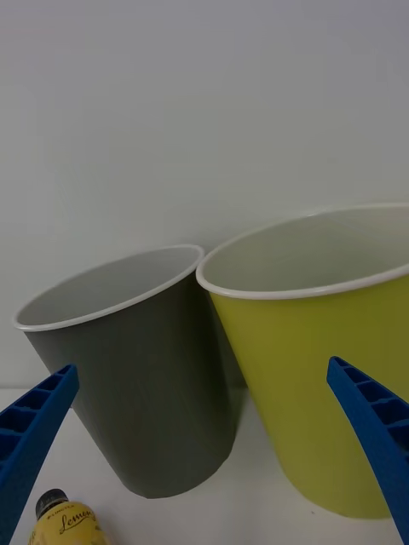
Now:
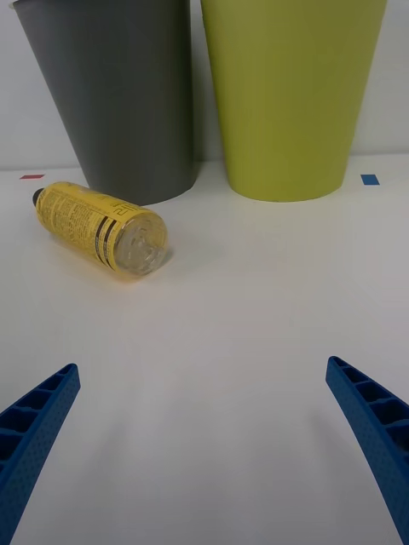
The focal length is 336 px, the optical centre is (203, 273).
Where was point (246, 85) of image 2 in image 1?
[276, 396]
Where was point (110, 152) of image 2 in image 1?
[122, 449]
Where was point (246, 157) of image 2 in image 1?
[292, 458]
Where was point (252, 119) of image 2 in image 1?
[291, 428]
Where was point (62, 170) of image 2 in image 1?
hidden
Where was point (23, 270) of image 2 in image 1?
out of view
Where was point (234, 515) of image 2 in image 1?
out of view
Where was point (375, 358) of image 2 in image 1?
out of view
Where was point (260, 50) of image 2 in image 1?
[286, 370]
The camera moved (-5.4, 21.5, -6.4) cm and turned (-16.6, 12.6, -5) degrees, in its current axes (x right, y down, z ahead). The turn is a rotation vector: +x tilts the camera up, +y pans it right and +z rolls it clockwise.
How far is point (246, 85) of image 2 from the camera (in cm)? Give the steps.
Match in image 1: (276, 396)
Lens distortion: small
Without the rotation = (276, 396) rotated by (16.6, -12.6, 5) degrees = (193, 294)
Parallax in y = 294 − 85 = 209 px
Pixels from centre = 294 − 273 = 21 px
Depth = (focal length × move down − pixels from centre × move ahead) ÷ parallax = (336 × 21.5 − 21 × (-6.4)) ÷ 209 = (7224 − (-134.4)) ÷ 209 = 7358.4 ÷ 209 = 35.2 cm
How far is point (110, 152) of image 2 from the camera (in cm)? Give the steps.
Match in image 1: (122, 449)
Lens distortion: small
Without the rotation = (122, 449) rotated by (16.6, -12.6, 5) degrees = (39, 337)
Parallax in y = 337 − 152 = 185 px
Pixels from centre = 337 − 273 = 64 px
Depth = (focal length × move down − pixels from centre × move ahead) ÷ parallax = (336 × 21.5 − 64 × (-6.4)) ÷ 185 = (7224 − (-409.6)) ÷ 185 = 7633.6 ÷ 185 = 41.3 cm
